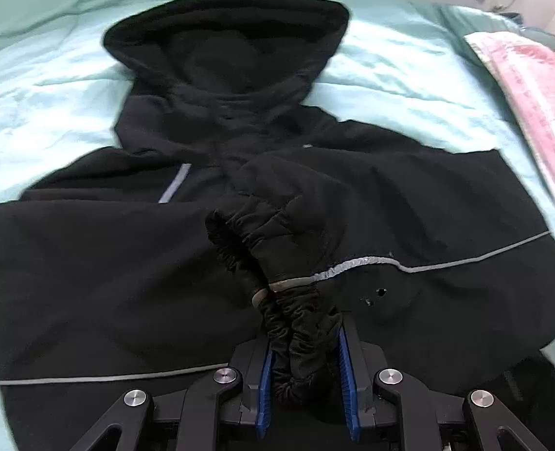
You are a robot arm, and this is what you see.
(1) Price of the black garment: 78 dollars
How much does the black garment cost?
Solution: The black garment costs 78 dollars.
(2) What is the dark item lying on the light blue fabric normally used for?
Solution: Wearing as clothing
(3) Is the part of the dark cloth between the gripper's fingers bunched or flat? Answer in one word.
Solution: Bunched
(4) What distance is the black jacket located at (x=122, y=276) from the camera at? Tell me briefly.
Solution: 188 millimetres or so.
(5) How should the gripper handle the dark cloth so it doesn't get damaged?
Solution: Grip a gathered fold of the cloth firmly but gently, and move it slowly so it doesn't snag or tear.
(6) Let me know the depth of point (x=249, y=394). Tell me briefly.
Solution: Depth: 71 millimetres.
